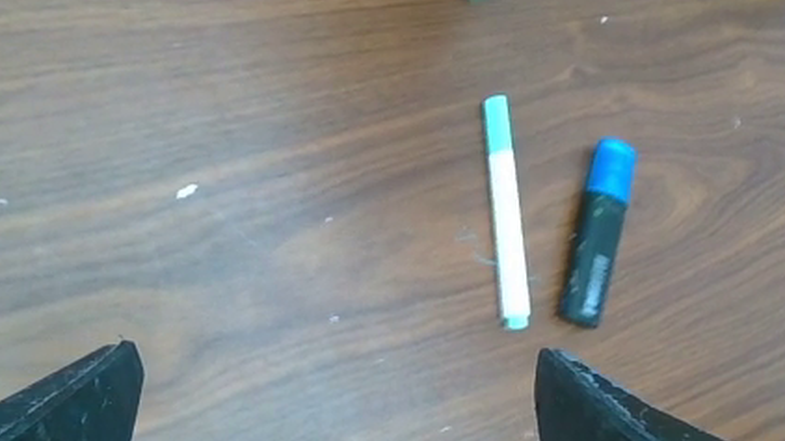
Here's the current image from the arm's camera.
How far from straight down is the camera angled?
Approx. 28 degrees.

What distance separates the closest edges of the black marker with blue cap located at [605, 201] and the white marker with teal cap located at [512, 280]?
Approx. 0.023 meters.

